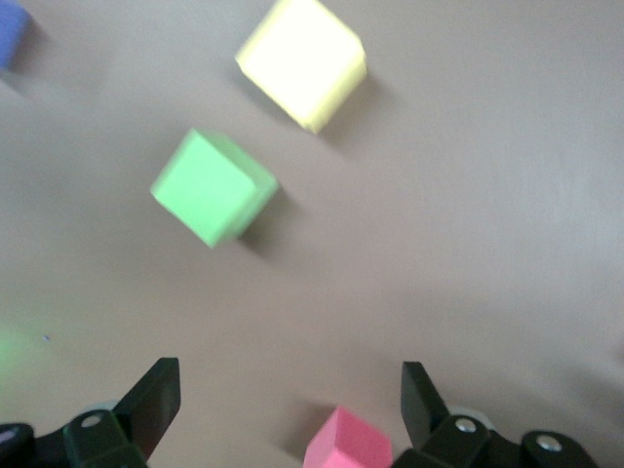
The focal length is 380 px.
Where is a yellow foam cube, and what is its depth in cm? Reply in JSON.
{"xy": [302, 56], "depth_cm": 24.6}
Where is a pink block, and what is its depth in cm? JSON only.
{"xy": [347, 443], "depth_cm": 32.4}
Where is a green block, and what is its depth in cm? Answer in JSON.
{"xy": [211, 185], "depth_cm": 27.5}
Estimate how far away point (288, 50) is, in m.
0.247
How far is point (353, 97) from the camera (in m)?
0.303
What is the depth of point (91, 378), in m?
0.398
